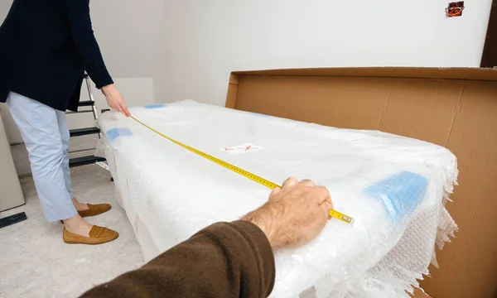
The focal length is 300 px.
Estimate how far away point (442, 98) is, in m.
1.064
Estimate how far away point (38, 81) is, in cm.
116.8
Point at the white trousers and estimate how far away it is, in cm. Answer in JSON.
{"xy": [46, 153], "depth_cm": 128.2}
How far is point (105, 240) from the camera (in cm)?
143.4
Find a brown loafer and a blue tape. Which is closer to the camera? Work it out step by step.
Brown loafer: pixel (93, 237), depth ≈ 142.1 cm
Blue tape: pixel (399, 193), depth ≈ 71.2 cm
Compare the depths: 71.2 < 142.1
Answer: blue tape
